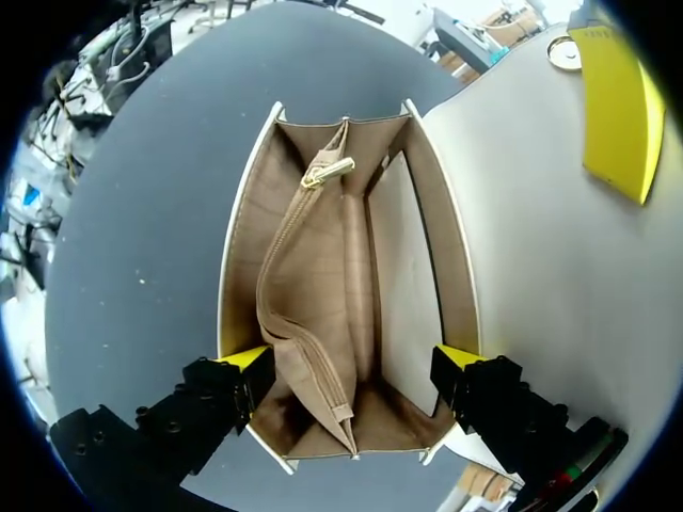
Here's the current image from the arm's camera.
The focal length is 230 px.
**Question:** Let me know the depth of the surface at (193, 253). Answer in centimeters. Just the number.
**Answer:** 15.3

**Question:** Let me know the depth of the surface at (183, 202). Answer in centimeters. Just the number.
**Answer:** 15.1

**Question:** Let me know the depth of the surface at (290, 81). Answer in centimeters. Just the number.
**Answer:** 20.4

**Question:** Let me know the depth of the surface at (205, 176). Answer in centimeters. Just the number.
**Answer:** 16.1

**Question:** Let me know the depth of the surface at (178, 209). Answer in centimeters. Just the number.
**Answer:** 14.9

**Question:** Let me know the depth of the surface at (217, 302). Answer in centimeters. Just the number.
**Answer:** 15.8

